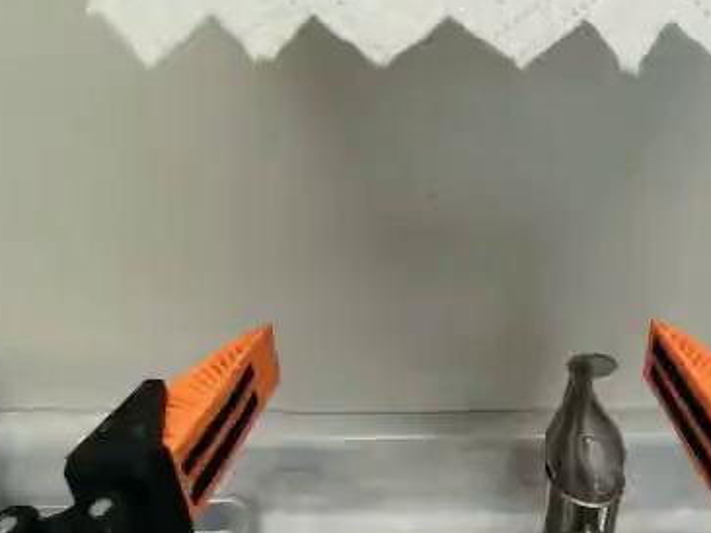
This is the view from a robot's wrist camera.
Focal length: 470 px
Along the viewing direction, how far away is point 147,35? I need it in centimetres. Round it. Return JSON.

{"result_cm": 9}

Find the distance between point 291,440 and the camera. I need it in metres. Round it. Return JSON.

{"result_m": 0.42}

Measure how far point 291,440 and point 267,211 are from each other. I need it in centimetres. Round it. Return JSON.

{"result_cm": 20}

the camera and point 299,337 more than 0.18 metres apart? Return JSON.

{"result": true}

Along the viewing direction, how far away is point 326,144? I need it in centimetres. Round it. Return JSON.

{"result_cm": 31}

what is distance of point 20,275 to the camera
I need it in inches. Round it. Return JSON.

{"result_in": 16}

